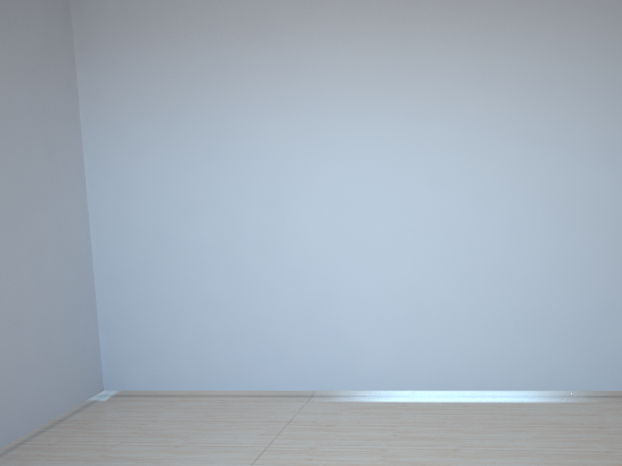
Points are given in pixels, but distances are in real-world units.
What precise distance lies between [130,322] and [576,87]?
11.7 feet

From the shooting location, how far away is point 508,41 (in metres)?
5.78

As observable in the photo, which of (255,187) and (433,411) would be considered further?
(255,187)

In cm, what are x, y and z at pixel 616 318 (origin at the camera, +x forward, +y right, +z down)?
(575, 202, 57)

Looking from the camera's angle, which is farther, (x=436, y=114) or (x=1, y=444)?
(x=436, y=114)

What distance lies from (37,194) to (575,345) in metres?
3.70

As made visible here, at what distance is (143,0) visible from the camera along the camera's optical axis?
249 inches

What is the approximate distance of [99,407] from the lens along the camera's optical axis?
6342 millimetres

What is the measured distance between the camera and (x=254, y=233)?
6.29m

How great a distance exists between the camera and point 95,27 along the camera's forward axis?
644cm

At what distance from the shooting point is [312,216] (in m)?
6.18

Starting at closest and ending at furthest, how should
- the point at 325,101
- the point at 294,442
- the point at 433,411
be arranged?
the point at 294,442 → the point at 433,411 → the point at 325,101

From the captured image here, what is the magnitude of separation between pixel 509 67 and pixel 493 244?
3.84 ft

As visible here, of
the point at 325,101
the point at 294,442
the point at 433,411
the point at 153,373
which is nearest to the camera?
the point at 294,442

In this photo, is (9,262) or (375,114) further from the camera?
(375,114)

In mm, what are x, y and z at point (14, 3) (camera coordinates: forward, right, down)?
(5767, -1864, -1443)

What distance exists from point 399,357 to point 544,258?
120 centimetres

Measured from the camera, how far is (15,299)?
18.4 feet

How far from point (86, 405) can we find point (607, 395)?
12.0 ft

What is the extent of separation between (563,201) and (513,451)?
1793 mm

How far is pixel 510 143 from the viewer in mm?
5823

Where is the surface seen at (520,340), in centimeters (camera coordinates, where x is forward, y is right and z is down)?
(591, 142, 73)

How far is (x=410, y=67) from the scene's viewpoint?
5936 mm
